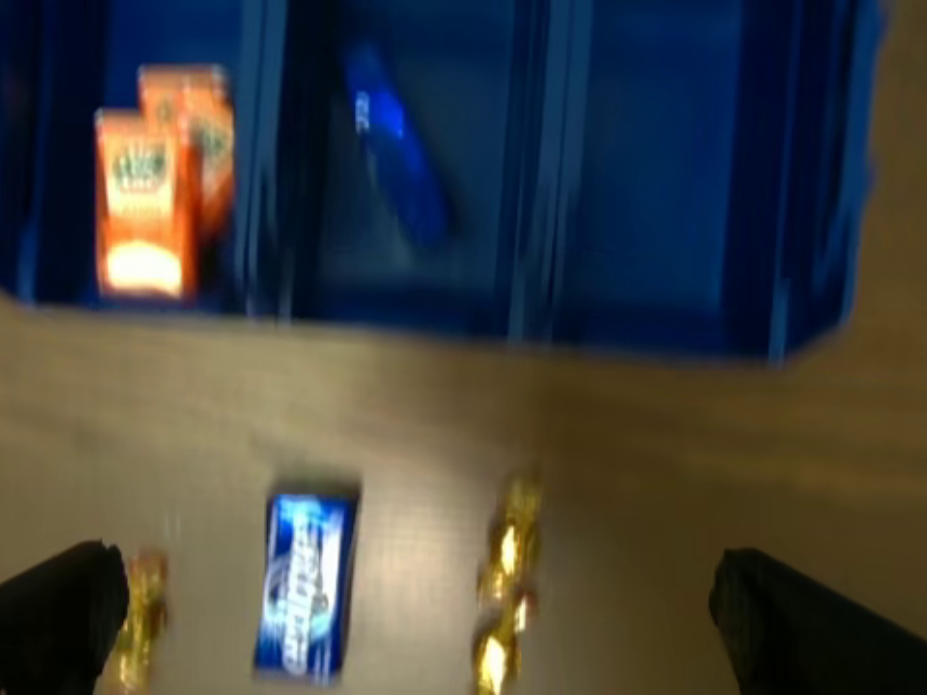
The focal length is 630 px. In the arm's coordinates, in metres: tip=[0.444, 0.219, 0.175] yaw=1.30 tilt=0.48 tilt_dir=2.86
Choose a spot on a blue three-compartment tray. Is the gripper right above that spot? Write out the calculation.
Blue three-compartment tray: pixel (642, 126)
Where the gripper would land: (428, 412)
Gap right in the picture: about 0.093 m
Gap up in the picture: about 0.132 m
Picture right, in the arm's axes = (cos(yaw), sin(yaw)) = (cos(1.30), sin(1.30)) = (0.267, 0.964)
Picture up, in the arm's axes = (-sin(yaw), cos(yaw)) = (-0.964, 0.267)
Move = gap right * picture right + gap up * picture up = 0.093 * (0.267, 0.964) + 0.132 * (-0.964, 0.267) = (-0.102, 0.125) m
Goal = tip + move = (0.444, 0.219) + (-0.102, 0.125) = (0.342, 0.344) m
Distance to move = sqrt((-0.102)^2 + 0.125^2) = 0.161 m
Lined up (within 0.02 m)? 0.161 >= 0.02, so no
